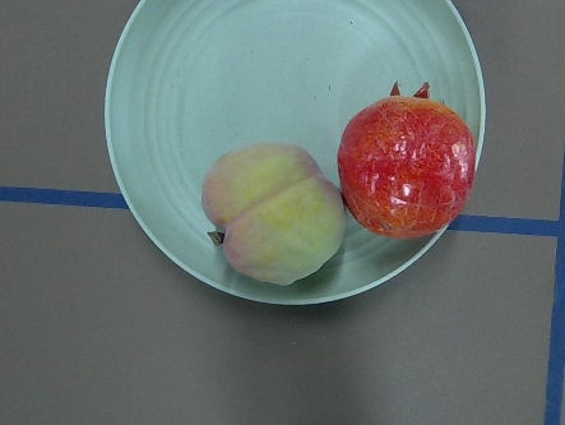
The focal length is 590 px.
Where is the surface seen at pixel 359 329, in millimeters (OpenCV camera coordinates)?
(50, 76, 385)

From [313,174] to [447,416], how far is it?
0.186m

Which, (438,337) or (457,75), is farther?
(438,337)

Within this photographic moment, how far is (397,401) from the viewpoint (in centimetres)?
38.4

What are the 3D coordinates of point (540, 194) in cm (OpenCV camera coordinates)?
(16.3, -1.1, 36.1)

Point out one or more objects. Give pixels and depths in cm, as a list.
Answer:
- mint plate [250,46]: 37.6 cm

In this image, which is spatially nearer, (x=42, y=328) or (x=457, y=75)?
(x=457, y=75)

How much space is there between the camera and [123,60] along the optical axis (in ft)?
1.199

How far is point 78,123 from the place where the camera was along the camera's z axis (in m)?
0.405

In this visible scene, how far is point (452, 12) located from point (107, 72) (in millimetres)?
227

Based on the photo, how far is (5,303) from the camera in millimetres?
421

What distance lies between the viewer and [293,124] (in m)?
0.377

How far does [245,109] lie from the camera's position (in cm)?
38.0

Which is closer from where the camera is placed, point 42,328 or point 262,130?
point 262,130

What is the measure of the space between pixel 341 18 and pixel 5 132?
0.239 m

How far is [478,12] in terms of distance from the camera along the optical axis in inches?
14.11

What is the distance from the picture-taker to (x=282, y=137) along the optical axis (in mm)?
379

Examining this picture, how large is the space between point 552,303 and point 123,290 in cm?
28.1
